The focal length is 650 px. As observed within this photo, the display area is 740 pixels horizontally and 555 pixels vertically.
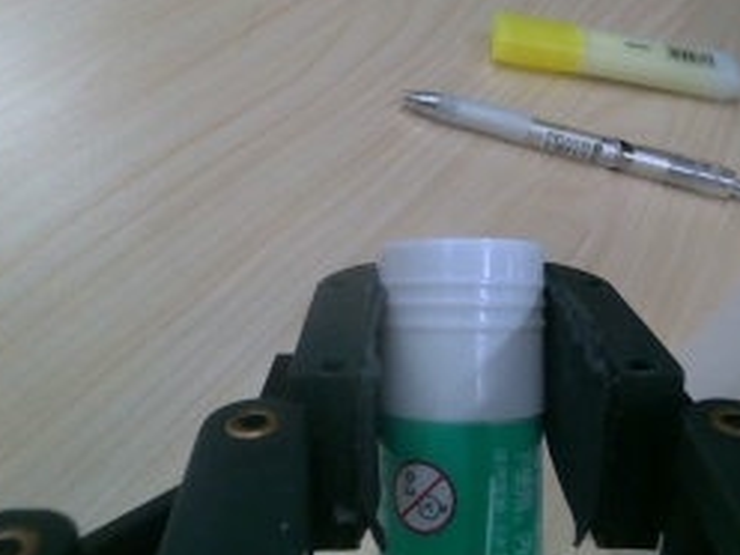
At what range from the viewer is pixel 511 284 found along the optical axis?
92 millimetres

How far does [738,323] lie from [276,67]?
21.6cm

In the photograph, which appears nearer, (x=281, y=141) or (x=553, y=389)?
(x=553, y=389)

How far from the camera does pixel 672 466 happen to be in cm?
7.3

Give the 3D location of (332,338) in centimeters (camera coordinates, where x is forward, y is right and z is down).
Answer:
(8.3, -0.5, 0.8)

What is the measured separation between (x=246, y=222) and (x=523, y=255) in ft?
0.492

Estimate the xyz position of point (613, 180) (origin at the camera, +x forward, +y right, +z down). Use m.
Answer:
(0.262, 0.100, -0.040)

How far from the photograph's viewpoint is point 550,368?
92 mm

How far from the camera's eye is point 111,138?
245 mm

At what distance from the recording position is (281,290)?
0.213 metres

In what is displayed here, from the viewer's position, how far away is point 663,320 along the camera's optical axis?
22.2cm

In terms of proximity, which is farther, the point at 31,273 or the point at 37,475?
the point at 31,273

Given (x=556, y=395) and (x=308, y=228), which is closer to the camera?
(x=556, y=395)

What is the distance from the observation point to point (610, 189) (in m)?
0.258

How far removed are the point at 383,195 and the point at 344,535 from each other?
0.177 m

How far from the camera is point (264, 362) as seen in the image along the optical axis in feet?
0.648
